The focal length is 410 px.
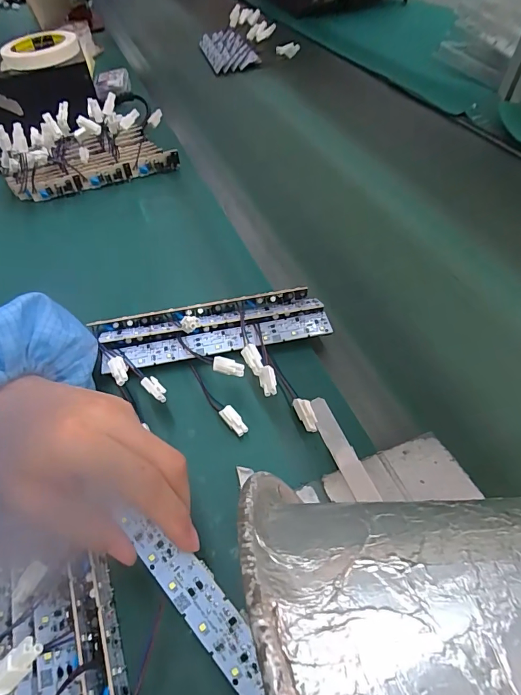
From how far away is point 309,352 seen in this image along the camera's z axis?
0.34 m

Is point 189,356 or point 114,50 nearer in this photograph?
point 189,356

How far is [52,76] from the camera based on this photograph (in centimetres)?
51.8

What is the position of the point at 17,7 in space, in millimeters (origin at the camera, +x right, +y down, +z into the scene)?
(-760, -1060, 1184)

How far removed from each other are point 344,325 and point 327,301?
0.098 feet

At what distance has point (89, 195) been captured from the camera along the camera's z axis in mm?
505

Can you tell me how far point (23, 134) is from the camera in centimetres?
44.1

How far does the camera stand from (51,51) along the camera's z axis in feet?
1.69

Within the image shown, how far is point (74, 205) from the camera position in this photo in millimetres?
500

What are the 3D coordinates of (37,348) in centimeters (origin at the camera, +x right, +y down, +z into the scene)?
(-14.3, 0.1, 24.8)

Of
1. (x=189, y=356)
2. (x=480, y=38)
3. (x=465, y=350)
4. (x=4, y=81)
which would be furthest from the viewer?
(x=480, y=38)

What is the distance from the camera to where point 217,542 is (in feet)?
0.84

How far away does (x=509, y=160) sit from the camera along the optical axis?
1.721 ft

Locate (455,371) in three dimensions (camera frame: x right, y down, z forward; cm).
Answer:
(16.6, 2.1, 36.6)

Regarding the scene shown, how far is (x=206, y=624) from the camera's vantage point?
19.9 centimetres

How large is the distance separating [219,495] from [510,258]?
1.207ft

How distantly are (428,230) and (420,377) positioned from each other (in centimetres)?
17.7

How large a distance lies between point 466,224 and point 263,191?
251 mm

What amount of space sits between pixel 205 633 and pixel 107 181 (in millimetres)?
498

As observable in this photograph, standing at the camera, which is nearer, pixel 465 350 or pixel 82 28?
pixel 465 350

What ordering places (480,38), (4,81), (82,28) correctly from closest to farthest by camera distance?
(4,81) → (480,38) → (82,28)

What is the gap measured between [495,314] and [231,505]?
0.30 meters

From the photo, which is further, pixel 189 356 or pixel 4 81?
pixel 4 81
